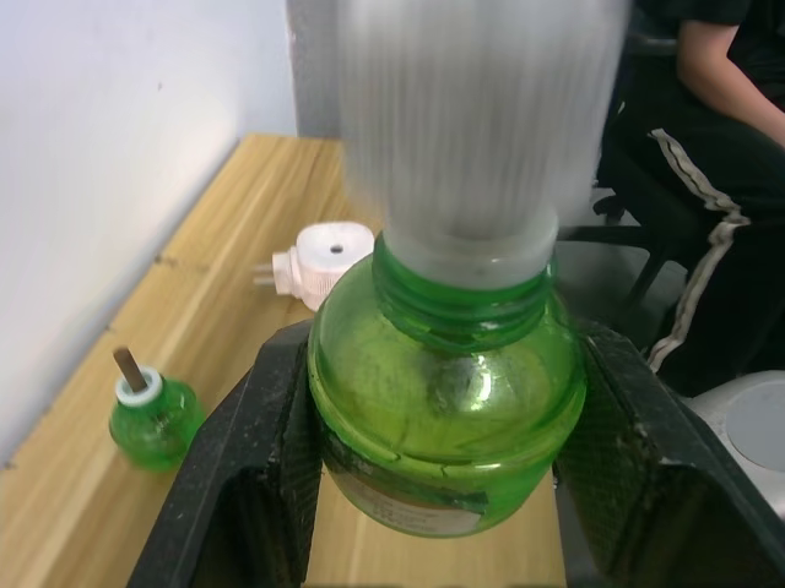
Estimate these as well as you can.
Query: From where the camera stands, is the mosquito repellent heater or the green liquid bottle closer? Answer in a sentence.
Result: From the camera's viewpoint, the closer of the mosquito repellent heater and the green liquid bottle is the green liquid bottle.
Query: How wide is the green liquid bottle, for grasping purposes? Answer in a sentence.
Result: The real-world width of the green liquid bottle is close to 1.6 inches.
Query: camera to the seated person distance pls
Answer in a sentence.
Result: Looking through the camera, the seated person is about 32.6 inches away.
